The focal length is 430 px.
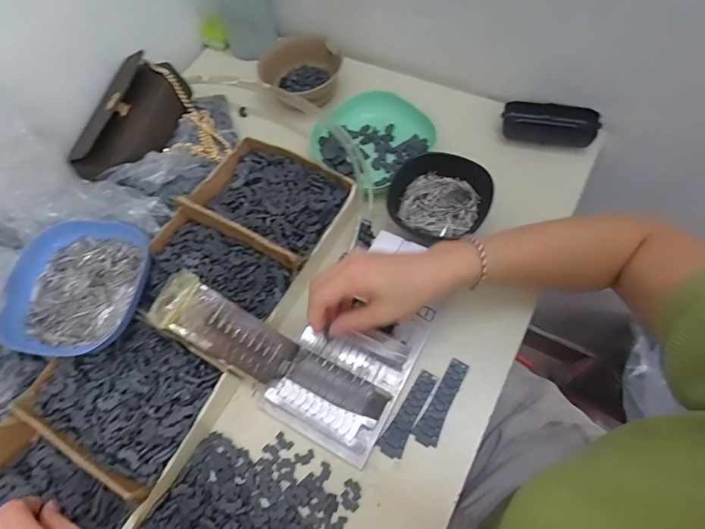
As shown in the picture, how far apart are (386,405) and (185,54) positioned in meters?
0.62

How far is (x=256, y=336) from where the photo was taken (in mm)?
412

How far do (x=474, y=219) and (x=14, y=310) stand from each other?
48.1 cm

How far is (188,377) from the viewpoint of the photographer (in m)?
0.41

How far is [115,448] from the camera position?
380 millimetres

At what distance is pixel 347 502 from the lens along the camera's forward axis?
38.3cm

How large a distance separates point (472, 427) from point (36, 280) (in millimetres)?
465

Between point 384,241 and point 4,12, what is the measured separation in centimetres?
68.5

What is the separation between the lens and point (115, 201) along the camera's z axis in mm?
492

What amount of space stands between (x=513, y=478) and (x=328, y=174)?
399mm

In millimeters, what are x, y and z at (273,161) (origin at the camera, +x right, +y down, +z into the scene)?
(-97, -127, 527)

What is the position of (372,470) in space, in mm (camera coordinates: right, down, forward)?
(18, 189, 393)

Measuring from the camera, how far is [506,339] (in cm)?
42.3

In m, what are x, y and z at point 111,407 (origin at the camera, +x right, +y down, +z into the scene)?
(-0.223, 0.132, 0.398)

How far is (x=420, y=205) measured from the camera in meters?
0.49

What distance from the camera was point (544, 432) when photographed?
529 mm

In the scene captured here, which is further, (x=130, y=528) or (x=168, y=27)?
(x=168, y=27)

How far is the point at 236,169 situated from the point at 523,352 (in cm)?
91.2

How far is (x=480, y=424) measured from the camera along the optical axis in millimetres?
401

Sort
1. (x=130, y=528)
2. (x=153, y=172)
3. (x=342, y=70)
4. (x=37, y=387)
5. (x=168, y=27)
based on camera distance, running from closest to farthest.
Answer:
(x=130, y=528)
(x=37, y=387)
(x=153, y=172)
(x=342, y=70)
(x=168, y=27)

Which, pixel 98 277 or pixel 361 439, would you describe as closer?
pixel 361 439

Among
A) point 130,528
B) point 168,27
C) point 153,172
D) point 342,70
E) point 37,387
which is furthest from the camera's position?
point 168,27

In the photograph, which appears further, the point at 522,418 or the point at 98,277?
the point at 522,418
